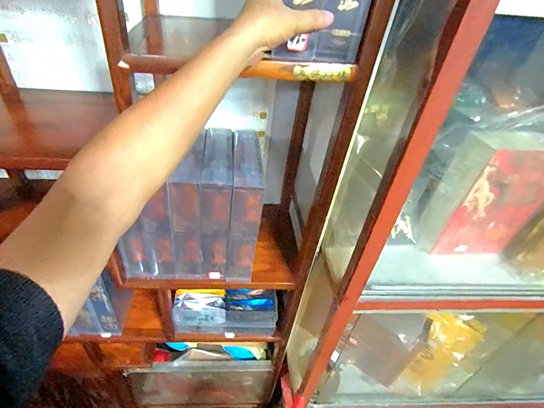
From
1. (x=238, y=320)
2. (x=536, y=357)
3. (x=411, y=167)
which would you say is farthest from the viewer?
(x=536, y=357)

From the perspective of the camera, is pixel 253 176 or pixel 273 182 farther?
pixel 273 182

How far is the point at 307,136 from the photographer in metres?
0.74

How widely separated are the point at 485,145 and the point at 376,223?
0.882 feet

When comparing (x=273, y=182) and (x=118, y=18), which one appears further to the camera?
(x=273, y=182)

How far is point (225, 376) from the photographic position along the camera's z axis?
3.513 ft

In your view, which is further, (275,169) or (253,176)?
(275,169)

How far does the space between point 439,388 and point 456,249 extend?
1.789 ft

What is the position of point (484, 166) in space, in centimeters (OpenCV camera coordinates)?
(35.3, -6.3, 54.9)

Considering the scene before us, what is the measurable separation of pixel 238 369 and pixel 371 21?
1.05 meters

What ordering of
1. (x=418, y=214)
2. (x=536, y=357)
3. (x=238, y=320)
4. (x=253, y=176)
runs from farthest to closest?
(x=536, y=357) > (x=238, y=320) > (x=418, y=214) > (x=253, y=176)

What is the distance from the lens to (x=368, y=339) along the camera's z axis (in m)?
0.88

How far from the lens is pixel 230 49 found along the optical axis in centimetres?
32.8

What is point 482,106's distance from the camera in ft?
2.11

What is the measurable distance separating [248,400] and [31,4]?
1.36 meters

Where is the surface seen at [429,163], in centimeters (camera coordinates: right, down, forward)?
(31.1, -8.2, 64.3)

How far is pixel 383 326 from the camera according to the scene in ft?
2.75

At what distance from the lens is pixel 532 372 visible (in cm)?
93.6

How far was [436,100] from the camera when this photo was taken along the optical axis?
33.7 cm

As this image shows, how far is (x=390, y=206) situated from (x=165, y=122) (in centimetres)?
29.8

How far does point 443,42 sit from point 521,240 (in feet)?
1.92

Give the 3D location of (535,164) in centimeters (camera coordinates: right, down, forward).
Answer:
(44.1, -6.6, 56.2)

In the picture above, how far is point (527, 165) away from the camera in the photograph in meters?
0.56
